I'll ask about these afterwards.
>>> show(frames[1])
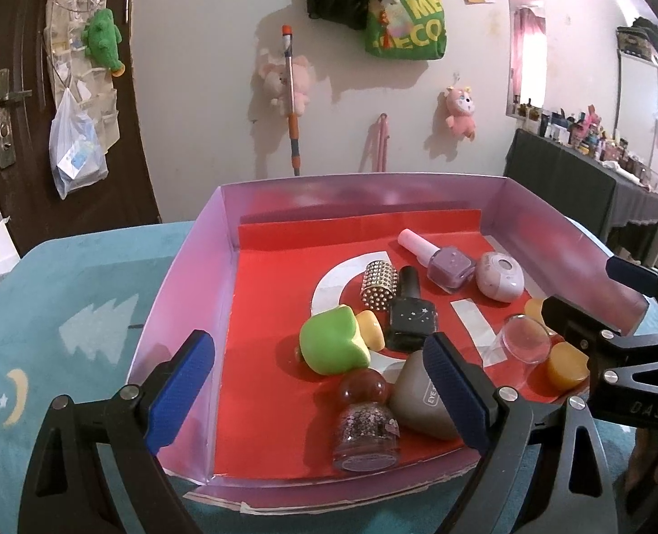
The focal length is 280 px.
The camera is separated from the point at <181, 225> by 12.1 inches.
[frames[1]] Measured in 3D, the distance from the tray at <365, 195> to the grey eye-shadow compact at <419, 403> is 7.4 inches.
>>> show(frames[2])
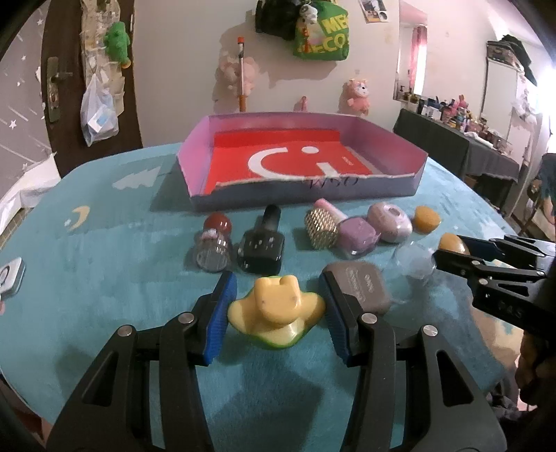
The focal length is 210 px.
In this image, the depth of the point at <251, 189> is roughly 8.4 inches.
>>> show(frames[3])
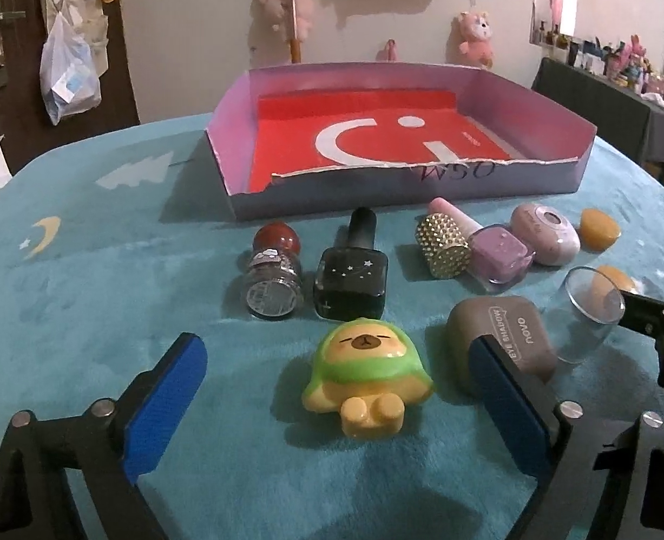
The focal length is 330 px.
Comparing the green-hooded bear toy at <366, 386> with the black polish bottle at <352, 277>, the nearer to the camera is the green-hooded bear toy.
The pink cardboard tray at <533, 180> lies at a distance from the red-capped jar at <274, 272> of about 8.5 inches.
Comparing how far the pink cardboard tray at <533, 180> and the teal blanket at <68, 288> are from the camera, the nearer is the teal blanket.
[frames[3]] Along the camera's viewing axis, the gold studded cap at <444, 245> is 6.7 inches out.
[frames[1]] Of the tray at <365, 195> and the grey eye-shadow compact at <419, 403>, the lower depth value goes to the grey eye-shadow compact.
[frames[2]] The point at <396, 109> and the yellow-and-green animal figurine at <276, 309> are 68.2 inches apart.
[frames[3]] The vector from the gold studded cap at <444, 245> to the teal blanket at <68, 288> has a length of 9.5 inches.
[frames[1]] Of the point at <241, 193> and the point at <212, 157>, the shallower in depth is the point at <241, 193>.
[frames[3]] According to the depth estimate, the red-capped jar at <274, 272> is 6.0 inches from the camera.
